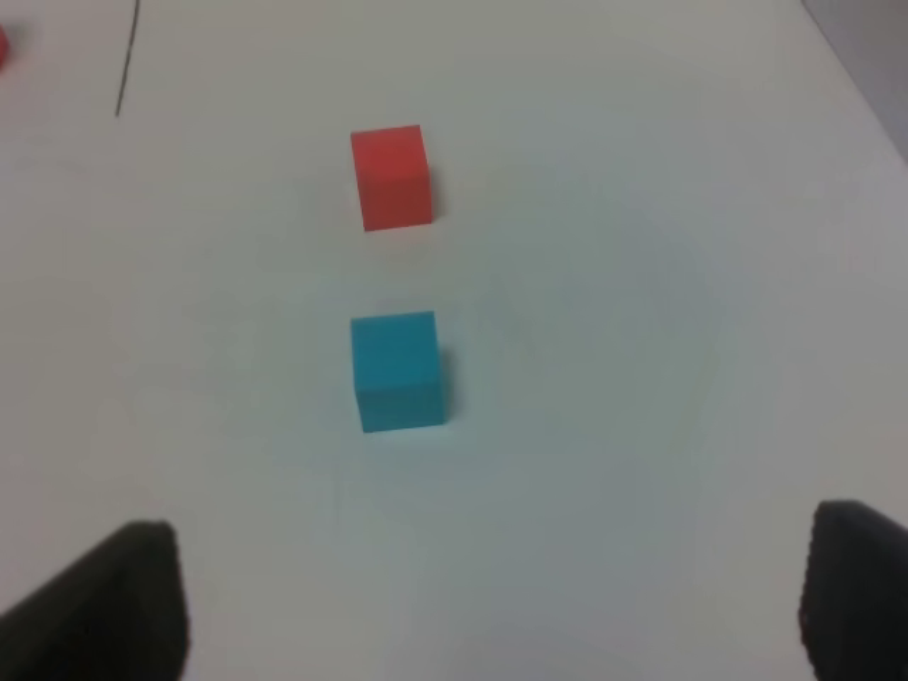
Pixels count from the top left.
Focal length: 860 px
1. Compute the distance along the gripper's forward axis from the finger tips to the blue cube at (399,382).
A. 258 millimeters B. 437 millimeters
A.
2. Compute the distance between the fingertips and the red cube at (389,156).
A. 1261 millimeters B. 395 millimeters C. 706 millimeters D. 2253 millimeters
B.
